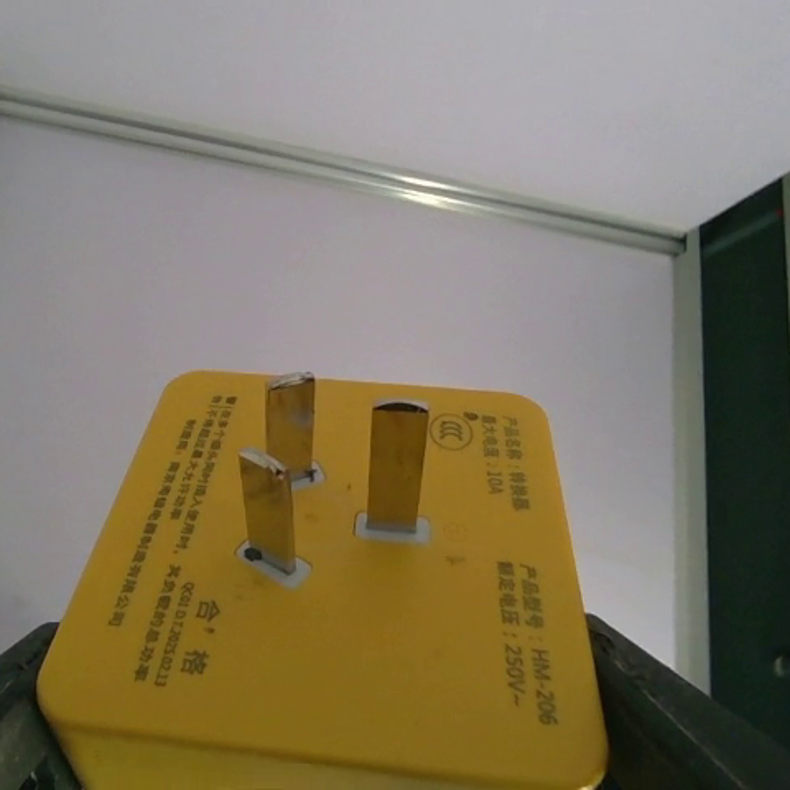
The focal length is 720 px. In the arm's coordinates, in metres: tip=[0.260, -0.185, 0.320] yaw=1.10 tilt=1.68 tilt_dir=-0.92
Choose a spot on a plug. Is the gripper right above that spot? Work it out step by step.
Plug: at (339, 644)
Going straight down, the gripper lands: left of the image
Error right in the image ≈ 0.019 m
Error up in the image ≈ 0.006 m
Image right, in the arm's axes = (cos(yaw), sin(yaw)) = (cos(1.10), sin(1.10)) = (0.454, 0.891)
Image up, in the arm's axes = (-sin(yaw), cos(yaw)) = (-0.891, 0.454)
Move = error right · image right + error up · image up = 0.019 · (0.454, 0.891) + 0.006 · (-0.891, 0.454) = (0.003, 0.020) m
Target = tip + move = (0.260, -0.185) + (0.003, 0.020) = (0.263, -0.165) m
Length of the move = √(0.003² + 0.020²) = 0.02022 m
Lined up (within 0.02 m)? 0.02022 ≥ 0.02, so no
